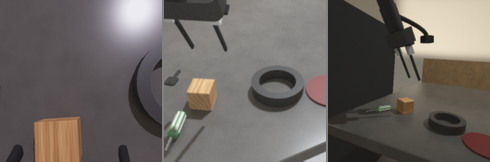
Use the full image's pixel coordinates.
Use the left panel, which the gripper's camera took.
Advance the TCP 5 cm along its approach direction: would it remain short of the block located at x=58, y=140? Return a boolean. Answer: true
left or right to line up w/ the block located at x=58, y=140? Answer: Left, no doubt.
